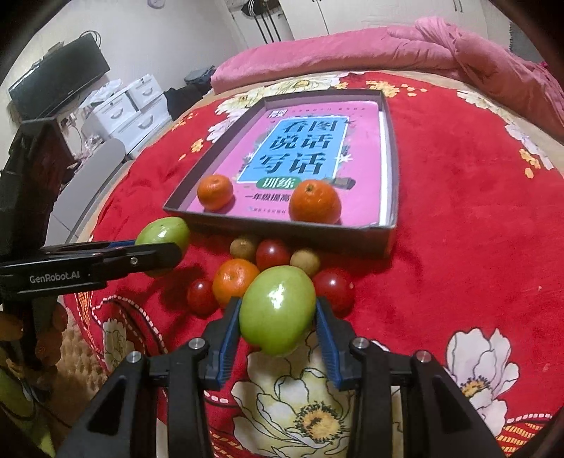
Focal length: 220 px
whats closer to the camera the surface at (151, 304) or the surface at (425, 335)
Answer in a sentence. In the depth comparison of the surface at (151, 304) and the surface at (425, 335), the closer one is the surface at (425, 335).
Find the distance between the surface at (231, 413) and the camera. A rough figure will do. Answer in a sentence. As far as I can tell, the surface at (231, 413) is 12 cm from the camera.
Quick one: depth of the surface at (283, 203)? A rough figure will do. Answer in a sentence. The surface at (283, 203) appears at a camera distance of 21 cm.
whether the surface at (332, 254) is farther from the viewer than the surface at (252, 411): Yes
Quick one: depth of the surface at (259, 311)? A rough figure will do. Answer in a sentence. Seen from the camera, the surface at (259, 311) lies at a depth of 10 cm.
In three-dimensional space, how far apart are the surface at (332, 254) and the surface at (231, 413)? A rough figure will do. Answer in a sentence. The surface at (332, 254) and the surface at (231, 413) are 14 cm apart.
